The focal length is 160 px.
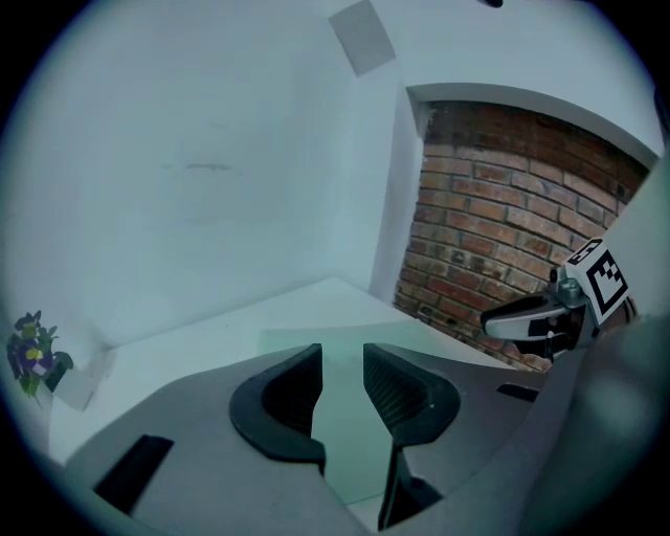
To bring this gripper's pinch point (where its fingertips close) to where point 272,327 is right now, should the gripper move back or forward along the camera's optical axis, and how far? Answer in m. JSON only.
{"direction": "forward", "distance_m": 0.191}

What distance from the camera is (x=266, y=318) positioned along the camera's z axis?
1.047 feet

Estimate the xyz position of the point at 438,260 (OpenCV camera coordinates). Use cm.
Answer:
(34.6, -2.6, 50.5)

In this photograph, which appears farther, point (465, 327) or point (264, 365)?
point (465, 327)

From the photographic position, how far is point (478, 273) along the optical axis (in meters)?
0.42

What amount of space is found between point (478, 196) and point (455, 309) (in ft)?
1.28

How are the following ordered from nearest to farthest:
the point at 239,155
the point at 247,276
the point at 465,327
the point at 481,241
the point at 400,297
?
the point at 239,155 < the point at 247,276 < the point at 481,241 < the point at 465,327 < the point at 400,297

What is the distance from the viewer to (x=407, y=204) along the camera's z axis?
0.50 meters

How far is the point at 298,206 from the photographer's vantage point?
375 millimetres

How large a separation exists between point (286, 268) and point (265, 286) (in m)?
0.07

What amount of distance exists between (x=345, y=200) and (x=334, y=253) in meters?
0.17

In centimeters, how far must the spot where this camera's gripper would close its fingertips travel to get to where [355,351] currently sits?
20.5

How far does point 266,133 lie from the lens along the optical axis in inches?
9.98

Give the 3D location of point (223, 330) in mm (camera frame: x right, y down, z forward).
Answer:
(-232, 126, 262)

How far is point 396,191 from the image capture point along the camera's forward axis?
0.42 meters

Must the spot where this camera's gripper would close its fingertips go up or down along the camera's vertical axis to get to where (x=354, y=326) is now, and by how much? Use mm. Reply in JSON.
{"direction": "down", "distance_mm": 80}

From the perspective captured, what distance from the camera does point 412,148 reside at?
41.8 cm

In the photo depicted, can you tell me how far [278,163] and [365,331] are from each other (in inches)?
16.51

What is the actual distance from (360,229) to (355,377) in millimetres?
376

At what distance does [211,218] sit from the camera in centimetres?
24.2

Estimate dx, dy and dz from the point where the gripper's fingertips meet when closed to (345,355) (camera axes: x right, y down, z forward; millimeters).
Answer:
(3, 110, 162)

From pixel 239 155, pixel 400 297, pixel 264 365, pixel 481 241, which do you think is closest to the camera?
pixel 264 365

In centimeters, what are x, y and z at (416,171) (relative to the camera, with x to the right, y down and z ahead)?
(26.4, -33.5, 46.8)

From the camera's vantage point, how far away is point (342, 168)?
1.415 feet

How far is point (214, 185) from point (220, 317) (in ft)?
0.88

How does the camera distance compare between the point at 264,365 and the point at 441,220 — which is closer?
the point at 264,365
